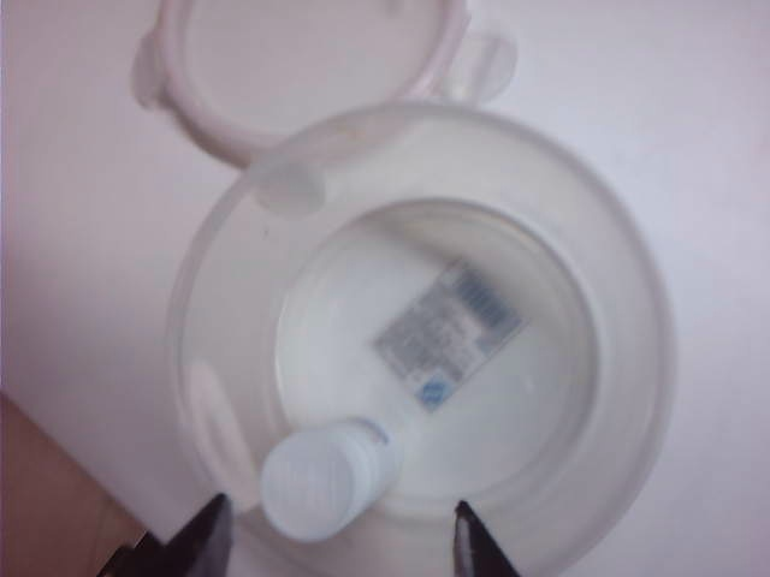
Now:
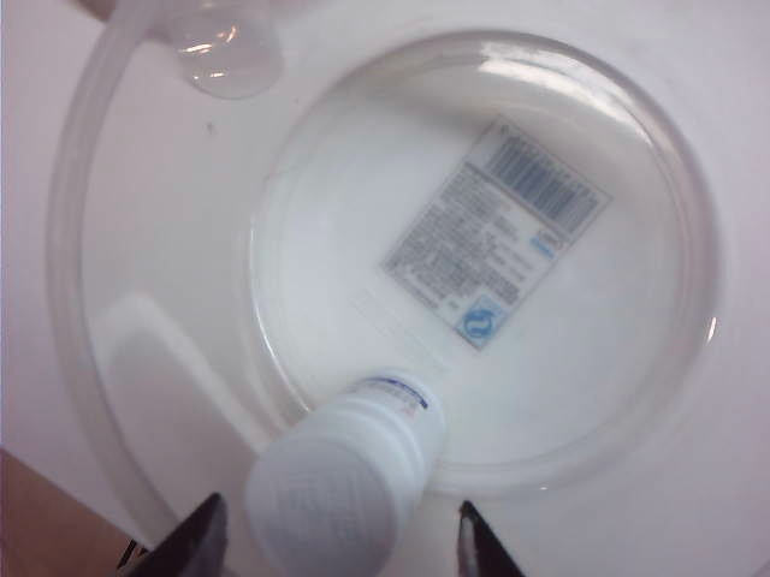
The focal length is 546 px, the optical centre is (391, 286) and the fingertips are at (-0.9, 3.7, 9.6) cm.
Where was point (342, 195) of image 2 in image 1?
[350, 291]
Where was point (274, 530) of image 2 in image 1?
[276, 492]
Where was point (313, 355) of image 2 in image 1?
[311, 400]
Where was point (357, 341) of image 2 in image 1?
[345, 394]
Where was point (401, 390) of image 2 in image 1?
[371, 429]
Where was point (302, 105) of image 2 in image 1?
[331, 229]
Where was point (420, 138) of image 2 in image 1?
[408, 262]
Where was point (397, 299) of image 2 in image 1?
[378, 369]
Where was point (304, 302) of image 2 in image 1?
[312, 362]
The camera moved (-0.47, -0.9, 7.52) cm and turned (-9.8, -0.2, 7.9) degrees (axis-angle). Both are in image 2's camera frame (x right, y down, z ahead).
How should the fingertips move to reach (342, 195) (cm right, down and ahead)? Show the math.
Match in image 1: (350, 291)
Lens distortion: small
Without the rotation = (350, 291) rotated by (9.8, 0.2, -7.9) degrees = (346, 203)
Disparity in y = 203 - 195 = 8 px, too small to triangulate
Depth by eye ≈ 17.8 cm
Right of the camera = (x - centre x) × depth / focal length = (342 - 391) × 17.8 / 546 = -1.6 cm
Down from the camera = (y - centre y) × depth / focal length = (195 - 286) × 17.8 / 546 = -3.0 cm
From the fingertips = (right, down, depth) - fingertips = (-1.6, -3.0, 17.8) - (-0.9, 3.7, 9.6) = (-0.7, -6.7, 8.2) cm
Between the fingers? no
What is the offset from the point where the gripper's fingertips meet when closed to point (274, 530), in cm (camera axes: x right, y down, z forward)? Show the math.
Match in image 1: (276, 492)
Lens distortion: small
Without the rotation = (276, 492) rotated by (9.8, 0.2, -7.9) degrees = (305, 404)
Disparity in y = 404 - 530 = -126 px
Pixels from centre = 404 - 286 = 118 px
Depth = (focal length × move down - pixels from centre × move ahead) / disparity = (546 × (-0.9) - 118 × 7.52) / (-126) = (-491.4 - 887.36) / (-126) = -1378.76 / (-126) = 10.9 cm
Right of the camera = (x - centre x) × depth / focal length = (274 - 391) × 10.9 / 546 = -2.3 cm
Down from the camera = (y - centre y) × depth / focal length = (530 - 286) × 10.9 / 546 = 4.9 cm
From the fingertips = (right, down, depth) - fingertips = (-2.3, 4.9, 10.9) - (-0.9, 3.7, 9.6) = (-1.4, 1.2, 1.3) cm
Between the fingers? maybe
